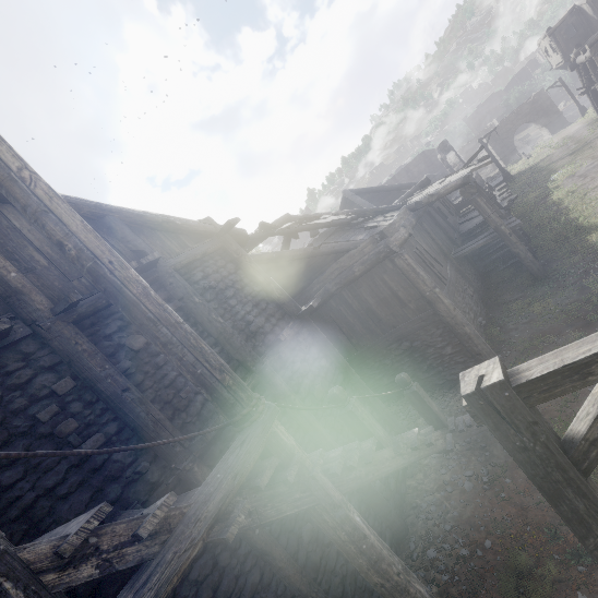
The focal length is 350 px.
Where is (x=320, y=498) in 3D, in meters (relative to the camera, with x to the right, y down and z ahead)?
(0.23, 2.19, 3.79)

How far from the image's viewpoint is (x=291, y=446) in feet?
12.7

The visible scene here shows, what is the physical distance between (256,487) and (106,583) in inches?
94.2

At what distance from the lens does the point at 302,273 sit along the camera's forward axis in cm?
1242

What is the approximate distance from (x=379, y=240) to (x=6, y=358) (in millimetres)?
9842

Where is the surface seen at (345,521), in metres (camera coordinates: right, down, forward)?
(0.51, 2.47, 3.83)

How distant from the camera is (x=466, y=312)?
39.6 feet

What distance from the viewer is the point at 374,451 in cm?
471

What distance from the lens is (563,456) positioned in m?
2.30

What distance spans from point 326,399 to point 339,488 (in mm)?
4113

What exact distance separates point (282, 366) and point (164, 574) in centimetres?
544

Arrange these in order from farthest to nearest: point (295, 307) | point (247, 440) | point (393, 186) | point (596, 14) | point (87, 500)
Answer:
1. point (596, 14)
2. point (393, 186)
3. point (295, 307)
4. point (87, 500)
5. point (247, 440)

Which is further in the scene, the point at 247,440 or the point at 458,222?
the point at 458,222

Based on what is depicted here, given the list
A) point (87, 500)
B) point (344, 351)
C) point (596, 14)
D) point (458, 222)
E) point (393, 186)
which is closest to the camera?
point (87, 500)

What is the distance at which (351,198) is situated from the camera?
2355 cm

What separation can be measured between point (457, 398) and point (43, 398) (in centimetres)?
1020

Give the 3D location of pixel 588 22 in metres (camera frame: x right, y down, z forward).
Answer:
(24.30, -23.25, 31.30)

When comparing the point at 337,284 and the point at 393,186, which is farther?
the point at 393,186

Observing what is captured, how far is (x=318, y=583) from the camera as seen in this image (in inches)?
218

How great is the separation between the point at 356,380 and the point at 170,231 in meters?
6.02

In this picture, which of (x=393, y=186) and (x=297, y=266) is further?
(x=393, y=186)

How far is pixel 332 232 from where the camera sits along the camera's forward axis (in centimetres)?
1283

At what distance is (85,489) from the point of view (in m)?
4.20
